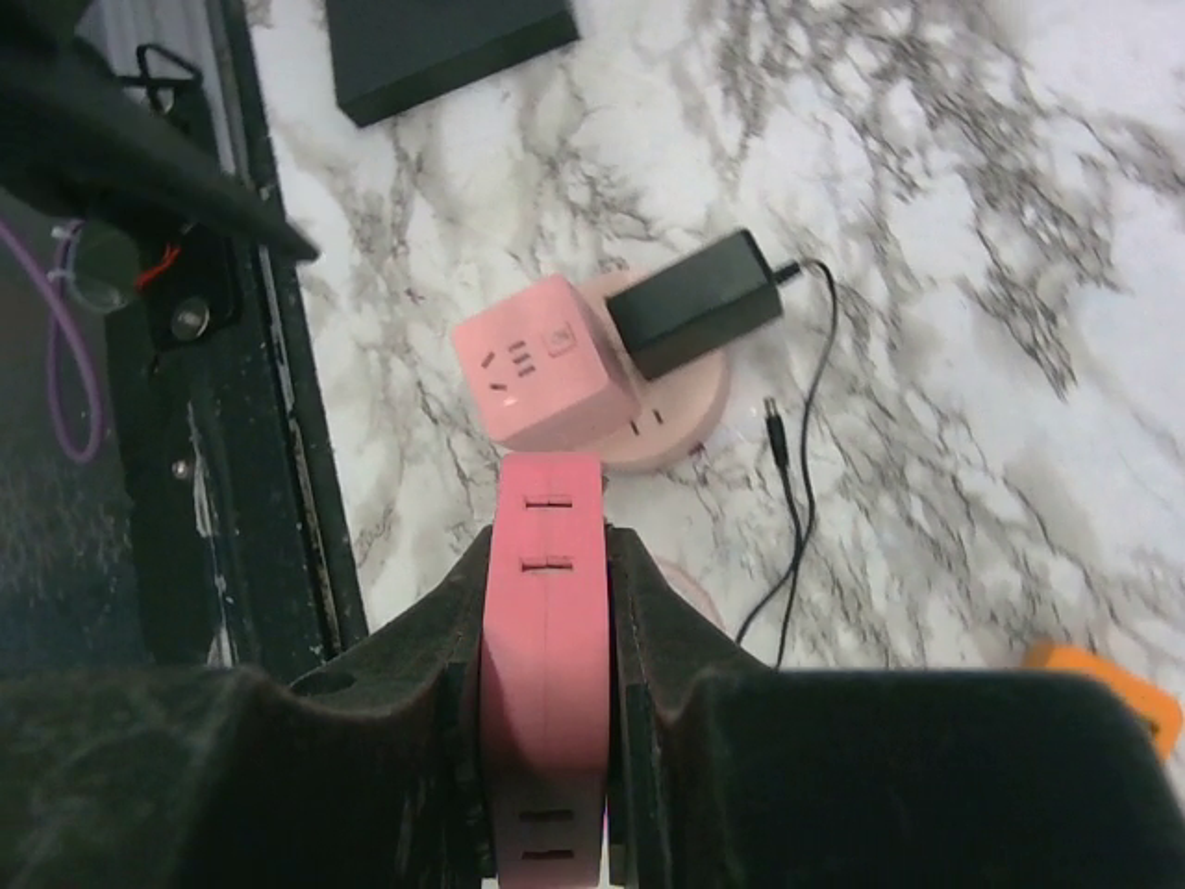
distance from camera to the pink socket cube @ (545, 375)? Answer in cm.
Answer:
31.2 cm
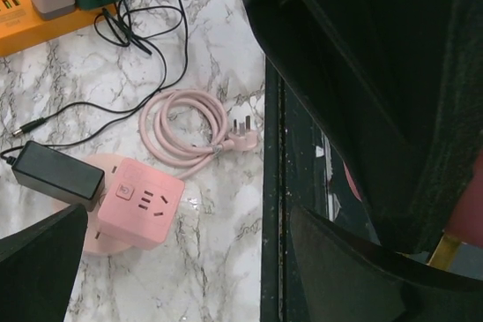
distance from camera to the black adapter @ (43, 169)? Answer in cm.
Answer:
28.8 cm
